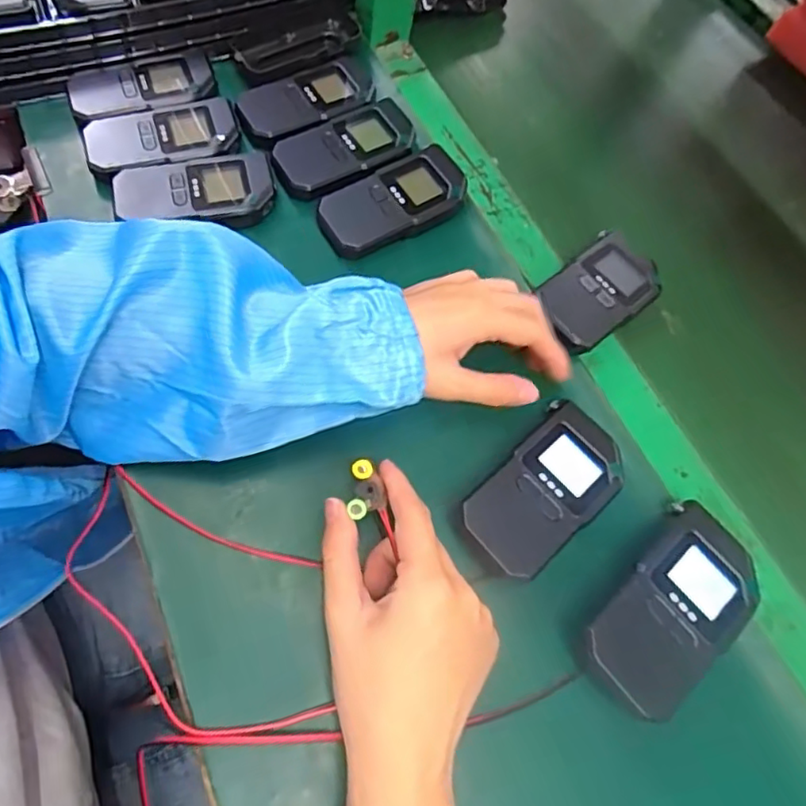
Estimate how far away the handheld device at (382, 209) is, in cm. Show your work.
Opposite edges: (325, 236), (461, 172)
True size ≈ 11.5 cm
Size in pixels = √((461 − 325)² + (236 − 172)²) = 150 px
Focal length ≈ 600 px
Distance from the camera = focal length × true size ÷ size in pixels = 600 × 11.5 ÷ 150 = 46.0 cm
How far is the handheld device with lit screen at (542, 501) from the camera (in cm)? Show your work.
Opposite edges: (602, 429), (484, 556)
True size ≈ 10.4 cm
Size in pixels = √((602 − 484)² + (556 − 429)²) = 173 px
Distance from the camera = focal length × true size ÷ size in pixels = 600 × 10.4 ÷ 173 = 36.1 cm
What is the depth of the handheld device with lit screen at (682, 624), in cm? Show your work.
Opposite edges: (730, 533), (616, 694)
True size ≈ 11.1 cm
Size in pixels = √((730 − 616)² + (694 − 533)²) = 197 px
Distance from the camera = focal length × true size ÷ size in pixels = 600 × 11.1 ÷ 197 = 33.8 cm
